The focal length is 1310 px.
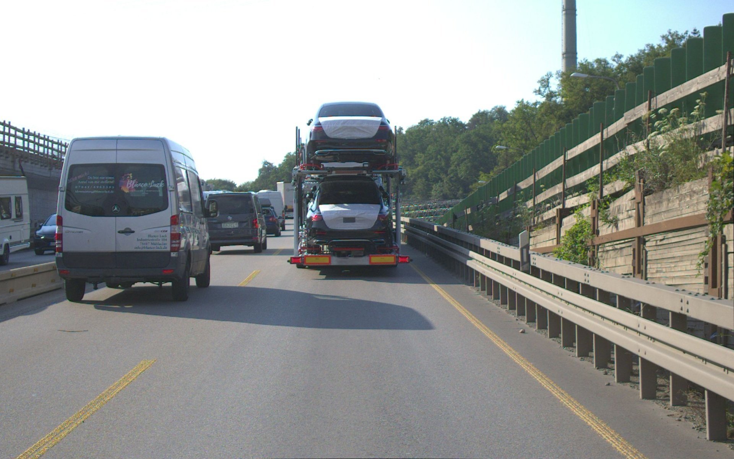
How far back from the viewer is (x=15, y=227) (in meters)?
37.2

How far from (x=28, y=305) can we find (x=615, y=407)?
472 inches

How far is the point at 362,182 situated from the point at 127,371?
17.4m

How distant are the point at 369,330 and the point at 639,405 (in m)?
6.38

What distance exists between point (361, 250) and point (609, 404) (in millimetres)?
18461

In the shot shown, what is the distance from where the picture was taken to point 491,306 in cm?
2055

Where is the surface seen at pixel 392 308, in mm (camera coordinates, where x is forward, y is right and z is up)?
(19965, 429, -1274)

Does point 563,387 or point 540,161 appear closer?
point 563,387

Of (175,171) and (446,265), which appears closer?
(175,171)

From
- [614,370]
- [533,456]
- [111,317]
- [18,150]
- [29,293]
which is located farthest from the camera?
[18,150]

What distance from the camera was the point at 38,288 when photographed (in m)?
22.0

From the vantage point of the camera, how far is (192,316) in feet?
60.2

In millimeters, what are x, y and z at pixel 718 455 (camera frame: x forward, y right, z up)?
(8364, 2258, -1460)

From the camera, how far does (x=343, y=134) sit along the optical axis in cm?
2697

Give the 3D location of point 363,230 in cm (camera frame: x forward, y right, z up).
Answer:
(2682, -2, -11)

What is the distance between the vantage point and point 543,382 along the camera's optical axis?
38.5 ft

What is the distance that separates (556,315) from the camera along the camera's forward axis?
16.8 metres

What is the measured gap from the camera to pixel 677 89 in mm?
15462

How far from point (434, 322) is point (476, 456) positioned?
9489mm

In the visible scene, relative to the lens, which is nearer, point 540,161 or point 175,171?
point 175,171

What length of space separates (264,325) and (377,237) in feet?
33.0

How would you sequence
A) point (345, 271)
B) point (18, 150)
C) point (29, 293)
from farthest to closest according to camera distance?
point (18, 150) > point (345, 271) > point (29, 293)

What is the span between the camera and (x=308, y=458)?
8153mm
